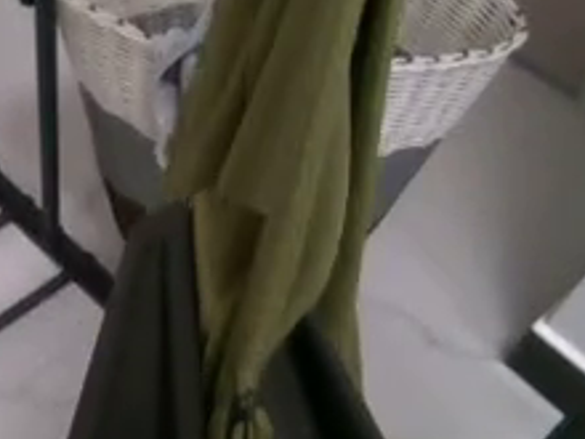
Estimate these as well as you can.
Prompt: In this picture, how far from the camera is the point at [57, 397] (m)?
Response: 1.09 m

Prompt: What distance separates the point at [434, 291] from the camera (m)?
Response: 1.33 m

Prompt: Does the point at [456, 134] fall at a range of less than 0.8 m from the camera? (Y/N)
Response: N

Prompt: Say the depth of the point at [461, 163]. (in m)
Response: 1.50 m

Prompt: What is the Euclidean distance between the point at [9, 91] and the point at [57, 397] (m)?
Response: 0.58 m

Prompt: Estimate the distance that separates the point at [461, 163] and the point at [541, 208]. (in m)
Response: 0.14 m

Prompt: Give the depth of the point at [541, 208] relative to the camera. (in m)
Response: 1.48 m

